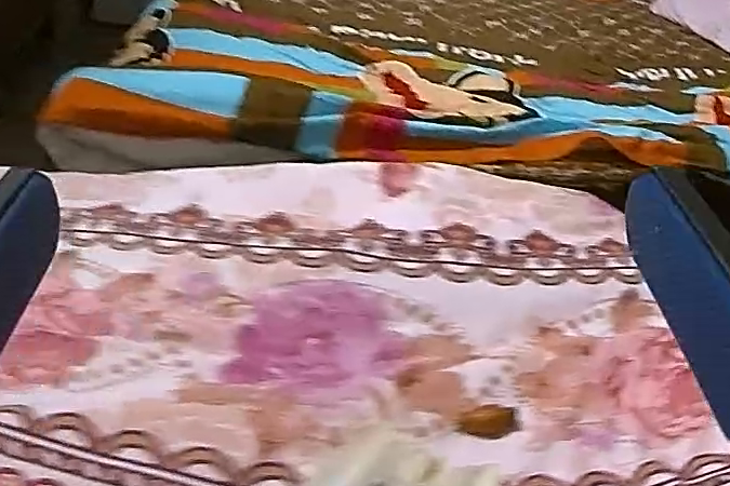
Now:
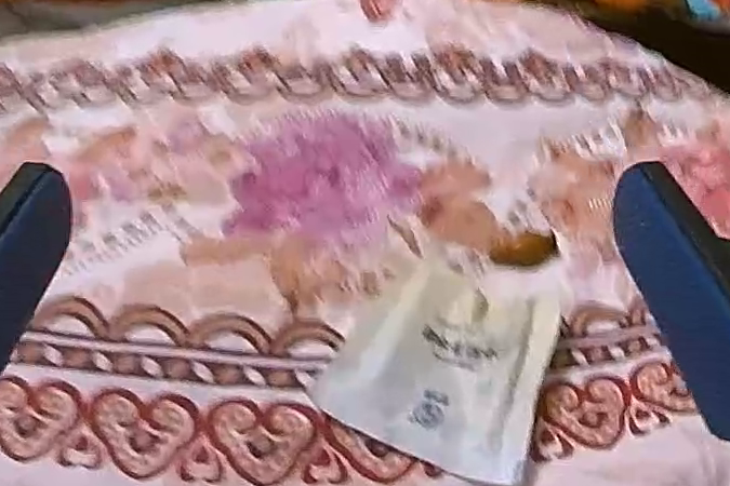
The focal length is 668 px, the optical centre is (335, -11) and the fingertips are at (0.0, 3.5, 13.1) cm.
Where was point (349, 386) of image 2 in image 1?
out of view
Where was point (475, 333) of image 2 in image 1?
out of view
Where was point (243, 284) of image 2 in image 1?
[224, 425]
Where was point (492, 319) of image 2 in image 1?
[438, 481]
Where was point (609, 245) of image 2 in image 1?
[572, 418]
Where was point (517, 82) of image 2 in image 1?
[516, 261]
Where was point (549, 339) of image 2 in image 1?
out of view
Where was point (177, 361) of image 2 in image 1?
[154, 479]
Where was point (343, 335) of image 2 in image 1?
[302, 478]
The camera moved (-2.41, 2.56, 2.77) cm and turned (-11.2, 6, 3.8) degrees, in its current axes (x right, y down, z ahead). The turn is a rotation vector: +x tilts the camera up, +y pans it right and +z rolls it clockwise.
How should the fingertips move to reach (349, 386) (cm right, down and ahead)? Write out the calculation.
Match in image 1: out of view, so can't triangulate
Depth by eye ≈ 16.1 cm
Right of the camera ≈ 0.4 cm
Down from the camera ≈ 11.0 cm
From the fingertips = (right, down, depth) - fingertips = (0.4, 11.0, 16.1) - (0.0, 3.5, 13.1) = (0.4, 7.5, 3.0) cm
Between the fingers? no
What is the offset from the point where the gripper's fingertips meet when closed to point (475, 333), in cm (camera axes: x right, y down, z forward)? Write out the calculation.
Match in image 1: out of view, so can't triangulate
Depth by eye ≈ 17.9 cm
Right of the camera ≈ 4.2 cm
Down from the camera ≈ 10.4 cm
From the fingertips = (right, down, depth) - fingertips = (4.2, 10.4, 17.9) - (0.0, 3.5, 13.1) = (4.2, 6.9, 4.8) cm
Between the fingers? no
